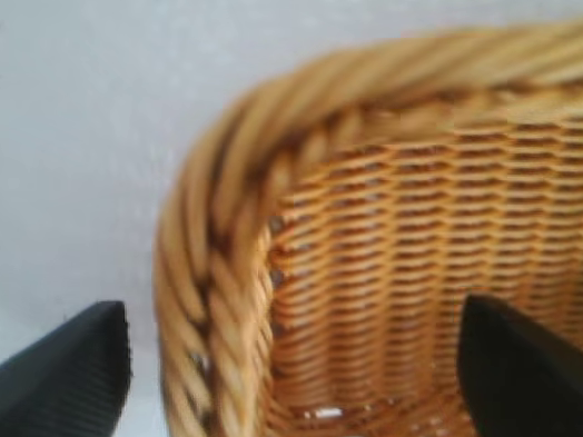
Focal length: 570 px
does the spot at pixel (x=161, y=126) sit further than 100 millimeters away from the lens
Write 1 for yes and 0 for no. 1
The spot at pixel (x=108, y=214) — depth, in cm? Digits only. 18.4
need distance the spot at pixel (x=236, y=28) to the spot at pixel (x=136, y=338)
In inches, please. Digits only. 4.4
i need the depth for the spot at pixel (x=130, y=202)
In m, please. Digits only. 0.184
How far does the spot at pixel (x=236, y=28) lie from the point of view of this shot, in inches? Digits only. 6.7
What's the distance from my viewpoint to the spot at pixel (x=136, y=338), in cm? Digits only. 20.7
